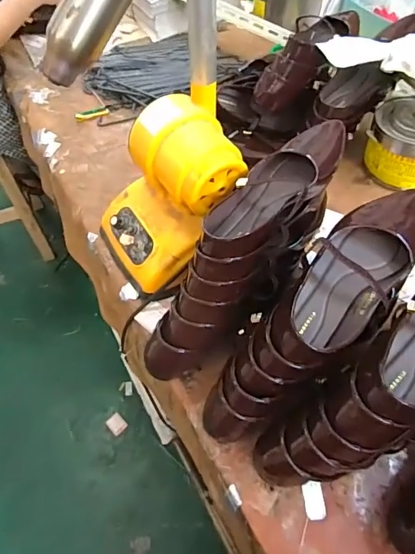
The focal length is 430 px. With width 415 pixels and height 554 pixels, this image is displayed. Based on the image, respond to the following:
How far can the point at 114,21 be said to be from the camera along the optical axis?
41.1cm

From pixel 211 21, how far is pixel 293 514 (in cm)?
55.5

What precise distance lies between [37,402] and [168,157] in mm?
991

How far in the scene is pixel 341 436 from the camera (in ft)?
1.384

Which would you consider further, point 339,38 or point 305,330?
point 339,38

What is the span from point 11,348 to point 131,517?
61.1 centimetres

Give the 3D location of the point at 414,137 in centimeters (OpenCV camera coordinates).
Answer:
(34.5, -23.5, 69.4)

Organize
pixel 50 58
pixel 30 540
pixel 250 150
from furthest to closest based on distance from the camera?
pixel 30 540 > pixel 250 150 > pixel 50 58

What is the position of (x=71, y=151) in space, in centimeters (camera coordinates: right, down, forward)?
(-26.6, -24.8, 82.3)

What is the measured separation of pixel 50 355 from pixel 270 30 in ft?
3.569

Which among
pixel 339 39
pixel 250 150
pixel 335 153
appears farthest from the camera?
pixel 250 150

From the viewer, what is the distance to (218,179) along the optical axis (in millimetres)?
541

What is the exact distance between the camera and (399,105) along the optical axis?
713 millimetres

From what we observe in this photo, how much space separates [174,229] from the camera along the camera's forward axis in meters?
0.610

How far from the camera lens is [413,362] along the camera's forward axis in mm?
439

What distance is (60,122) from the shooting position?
2.860 ft

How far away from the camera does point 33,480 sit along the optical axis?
1.193 meters

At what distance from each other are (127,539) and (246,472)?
0.730 m

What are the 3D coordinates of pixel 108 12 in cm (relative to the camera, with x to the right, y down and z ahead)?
(-9.9, -26.4, 40.1)

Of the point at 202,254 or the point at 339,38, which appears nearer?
the point at 202,254

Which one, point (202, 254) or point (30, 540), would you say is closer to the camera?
point (202, 254)

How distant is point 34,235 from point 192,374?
100.8 cm

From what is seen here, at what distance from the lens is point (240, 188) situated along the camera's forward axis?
52.6cm
